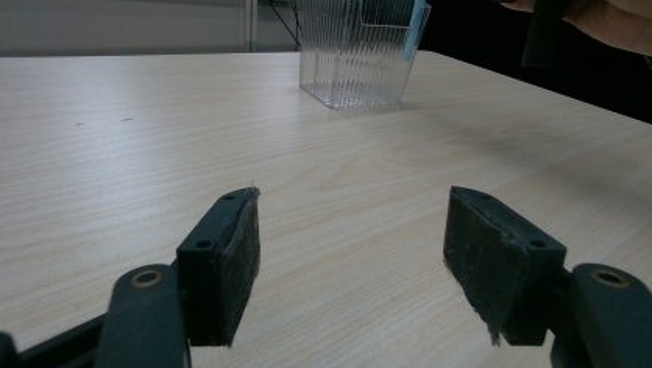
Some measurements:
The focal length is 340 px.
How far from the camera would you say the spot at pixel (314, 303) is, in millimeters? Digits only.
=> 155
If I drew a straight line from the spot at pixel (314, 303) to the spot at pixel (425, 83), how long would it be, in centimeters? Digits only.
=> 45.5
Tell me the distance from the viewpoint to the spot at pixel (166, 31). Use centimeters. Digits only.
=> 133.5
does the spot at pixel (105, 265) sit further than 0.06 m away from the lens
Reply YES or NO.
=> YES.
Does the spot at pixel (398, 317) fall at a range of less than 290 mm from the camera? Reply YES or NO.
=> YES.
